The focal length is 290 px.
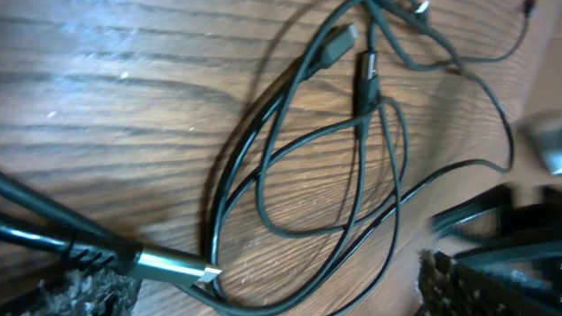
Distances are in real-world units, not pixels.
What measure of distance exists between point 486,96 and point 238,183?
415mm

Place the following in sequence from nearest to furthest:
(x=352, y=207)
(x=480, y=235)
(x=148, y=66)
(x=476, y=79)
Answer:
(x=148, y=66)
(x=352, y=207)
(x=480, y=235)
(x=476, y=79)

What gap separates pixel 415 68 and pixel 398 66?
2.4 cm

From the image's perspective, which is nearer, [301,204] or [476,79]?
[301,204]

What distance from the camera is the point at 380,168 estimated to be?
0.21 metres

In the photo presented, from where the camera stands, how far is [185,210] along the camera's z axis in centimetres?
10.6

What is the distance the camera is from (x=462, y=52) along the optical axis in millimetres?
267

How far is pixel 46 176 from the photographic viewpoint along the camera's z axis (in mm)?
73

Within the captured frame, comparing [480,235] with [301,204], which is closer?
[301,204]

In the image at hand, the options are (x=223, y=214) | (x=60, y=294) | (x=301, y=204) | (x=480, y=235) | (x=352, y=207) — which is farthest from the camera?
(x=480, y=235)

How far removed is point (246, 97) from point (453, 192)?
410 mm

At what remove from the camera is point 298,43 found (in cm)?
12.1

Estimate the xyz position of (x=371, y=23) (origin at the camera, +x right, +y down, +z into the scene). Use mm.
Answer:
(48, -71, 152)

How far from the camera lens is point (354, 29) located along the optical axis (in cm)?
13.4

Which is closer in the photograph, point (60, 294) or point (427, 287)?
point (60, 294)

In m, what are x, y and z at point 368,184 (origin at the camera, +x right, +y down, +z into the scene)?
(0.063, 0.019, 0.207)

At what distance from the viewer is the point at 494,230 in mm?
248

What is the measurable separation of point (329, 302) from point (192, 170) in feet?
0.56

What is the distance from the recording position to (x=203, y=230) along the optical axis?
114mm

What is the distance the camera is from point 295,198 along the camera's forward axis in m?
0.15

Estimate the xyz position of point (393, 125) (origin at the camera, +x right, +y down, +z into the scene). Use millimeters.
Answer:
(81, -23, 208)

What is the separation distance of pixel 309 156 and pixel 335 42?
0.181ft

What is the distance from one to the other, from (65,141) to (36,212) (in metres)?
0.02
